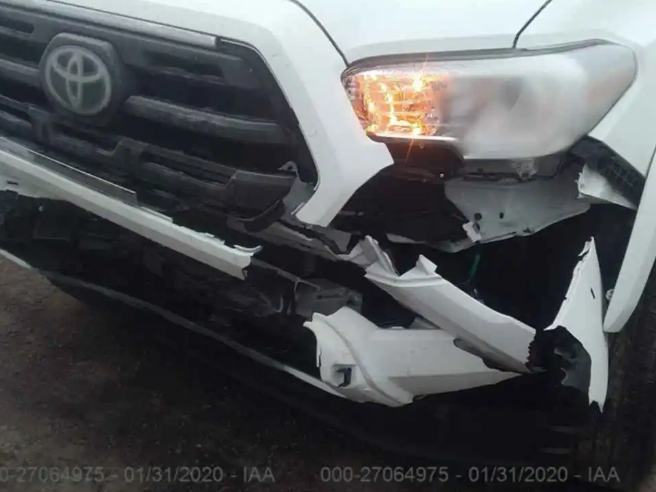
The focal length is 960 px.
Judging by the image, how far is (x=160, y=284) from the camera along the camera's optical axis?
2248mm

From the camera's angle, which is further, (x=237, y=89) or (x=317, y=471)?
(x=317, y=471)

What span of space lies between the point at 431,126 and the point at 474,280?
339 mm

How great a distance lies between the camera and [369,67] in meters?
1.78

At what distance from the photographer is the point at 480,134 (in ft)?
5.72

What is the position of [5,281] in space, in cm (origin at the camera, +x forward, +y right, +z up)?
(339, -114, -12)

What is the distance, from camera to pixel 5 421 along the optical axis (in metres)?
2.63

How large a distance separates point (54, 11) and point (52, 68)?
13cm

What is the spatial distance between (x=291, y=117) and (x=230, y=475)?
42.0 inches

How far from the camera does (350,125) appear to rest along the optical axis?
175 centimetres

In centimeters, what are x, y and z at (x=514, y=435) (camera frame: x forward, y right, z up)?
(211, 40, -41)

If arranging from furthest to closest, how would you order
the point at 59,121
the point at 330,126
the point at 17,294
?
the point at 17,294, the point at 59,121, the point at 330,126

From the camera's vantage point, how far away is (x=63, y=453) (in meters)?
2.50

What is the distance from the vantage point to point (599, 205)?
1.89 m

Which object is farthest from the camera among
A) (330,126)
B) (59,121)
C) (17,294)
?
(17,294)

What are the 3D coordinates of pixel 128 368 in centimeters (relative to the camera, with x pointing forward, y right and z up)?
(288, -60, -37)

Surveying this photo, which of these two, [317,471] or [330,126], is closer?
[330,126]

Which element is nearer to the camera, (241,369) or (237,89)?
(237,89)

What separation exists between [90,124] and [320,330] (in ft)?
2.20

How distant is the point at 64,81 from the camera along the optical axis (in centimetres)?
204

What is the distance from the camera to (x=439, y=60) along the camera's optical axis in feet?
5.80

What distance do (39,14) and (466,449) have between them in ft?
4.47

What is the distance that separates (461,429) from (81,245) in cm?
98
